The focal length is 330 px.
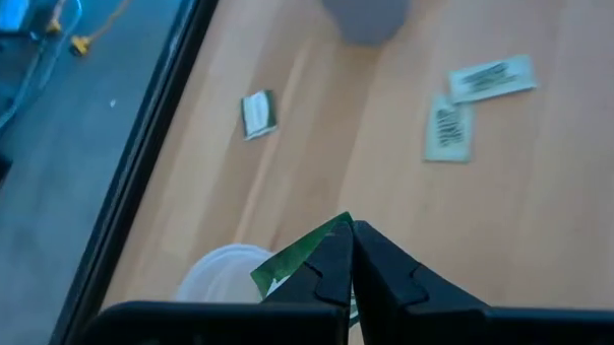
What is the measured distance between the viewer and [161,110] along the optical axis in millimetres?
409

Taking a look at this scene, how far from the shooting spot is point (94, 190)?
1.765 m

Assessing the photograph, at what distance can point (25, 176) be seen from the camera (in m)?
2.048

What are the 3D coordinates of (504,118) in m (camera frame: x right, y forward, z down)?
(0.162, 0.267, -0.045)

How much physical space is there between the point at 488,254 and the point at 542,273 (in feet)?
0.116

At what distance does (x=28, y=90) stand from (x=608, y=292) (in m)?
3.130

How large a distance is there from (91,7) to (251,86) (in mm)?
2682

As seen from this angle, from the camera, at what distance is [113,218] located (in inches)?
15.31

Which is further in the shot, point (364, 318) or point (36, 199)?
point (36, 199)

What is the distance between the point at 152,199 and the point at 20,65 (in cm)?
299.0

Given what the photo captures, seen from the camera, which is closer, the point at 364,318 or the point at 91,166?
the point at 364,318

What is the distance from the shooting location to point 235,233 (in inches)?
13.10

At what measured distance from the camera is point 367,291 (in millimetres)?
80

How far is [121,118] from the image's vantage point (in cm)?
185.4

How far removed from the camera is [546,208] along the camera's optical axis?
238mm

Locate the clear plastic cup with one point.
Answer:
(217,277)

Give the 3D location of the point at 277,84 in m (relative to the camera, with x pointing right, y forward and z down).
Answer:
(-0.033, 0.367, -0.098)

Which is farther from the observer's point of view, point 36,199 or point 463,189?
point 36,199
